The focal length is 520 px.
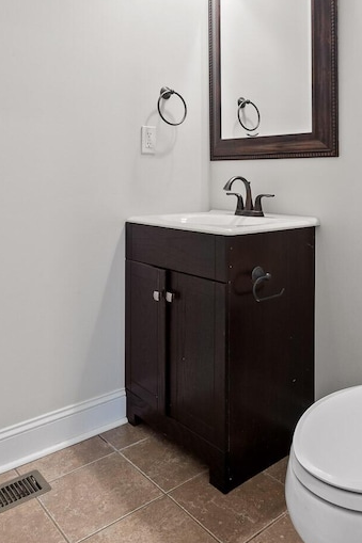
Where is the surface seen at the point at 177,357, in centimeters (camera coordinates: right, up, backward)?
(0, -28, -181)

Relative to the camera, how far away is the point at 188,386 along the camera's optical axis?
1.77m

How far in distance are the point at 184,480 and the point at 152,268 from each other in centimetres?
68

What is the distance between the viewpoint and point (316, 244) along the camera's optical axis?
5.94 ft

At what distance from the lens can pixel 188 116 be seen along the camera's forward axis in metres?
2.16

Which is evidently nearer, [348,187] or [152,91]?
[348,187]

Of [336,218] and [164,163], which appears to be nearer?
[336,218]

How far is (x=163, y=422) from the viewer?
1.93 m

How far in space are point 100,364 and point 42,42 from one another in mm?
1192

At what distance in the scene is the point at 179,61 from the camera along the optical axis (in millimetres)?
2092

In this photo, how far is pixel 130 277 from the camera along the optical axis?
6.71 ft

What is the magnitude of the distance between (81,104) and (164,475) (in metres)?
1.28

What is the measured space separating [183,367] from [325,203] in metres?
0.73

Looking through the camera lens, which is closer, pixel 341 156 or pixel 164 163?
pixel 341 156

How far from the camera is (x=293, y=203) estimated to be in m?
1.88

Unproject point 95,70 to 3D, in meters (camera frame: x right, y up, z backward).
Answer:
(-0.32, 0.75, -1.86)

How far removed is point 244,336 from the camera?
5.31ft

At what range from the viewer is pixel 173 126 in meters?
2.12

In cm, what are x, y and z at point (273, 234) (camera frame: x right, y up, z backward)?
(30, 12, -164)

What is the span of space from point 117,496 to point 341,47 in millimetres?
1584

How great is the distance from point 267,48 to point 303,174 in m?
0.53
